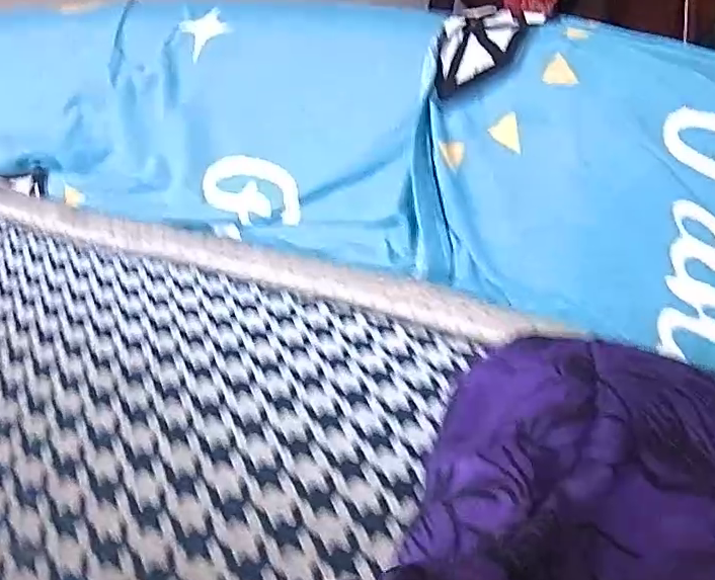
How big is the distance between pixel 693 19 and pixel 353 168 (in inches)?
43.66

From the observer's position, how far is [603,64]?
390mm

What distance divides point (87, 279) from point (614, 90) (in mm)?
331

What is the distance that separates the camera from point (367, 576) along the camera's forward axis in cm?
24.5

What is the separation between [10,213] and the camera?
1.807ft

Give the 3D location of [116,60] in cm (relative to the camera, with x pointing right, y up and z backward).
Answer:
(-18.0, 18.1, -54.0)

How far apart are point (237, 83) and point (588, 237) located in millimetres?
252

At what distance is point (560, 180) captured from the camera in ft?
1.303

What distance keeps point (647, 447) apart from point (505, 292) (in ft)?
0.625

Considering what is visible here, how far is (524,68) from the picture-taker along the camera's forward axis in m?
0.408

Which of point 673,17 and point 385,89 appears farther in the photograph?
point 673,17

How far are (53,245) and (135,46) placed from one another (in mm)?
163

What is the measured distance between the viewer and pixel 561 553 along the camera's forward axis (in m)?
0.189

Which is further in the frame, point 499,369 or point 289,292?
point 289,292

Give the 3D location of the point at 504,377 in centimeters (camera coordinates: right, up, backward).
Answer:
(5.2, -3.0, -26.1)

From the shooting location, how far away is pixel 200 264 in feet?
1.573

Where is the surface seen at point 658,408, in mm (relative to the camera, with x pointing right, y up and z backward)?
(104, -38, -243)

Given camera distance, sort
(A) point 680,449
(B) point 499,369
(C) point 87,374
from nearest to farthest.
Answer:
(A) point 680,449 < (B) point 499,369 < (C) point 87,374

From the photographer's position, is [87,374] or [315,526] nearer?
[315,526]

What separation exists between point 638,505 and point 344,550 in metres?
0.105

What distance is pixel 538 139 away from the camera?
1.321 feet

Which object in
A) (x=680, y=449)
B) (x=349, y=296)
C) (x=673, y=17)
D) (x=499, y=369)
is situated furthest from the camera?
(x=673, y=17)

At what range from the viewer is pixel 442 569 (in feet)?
0.616
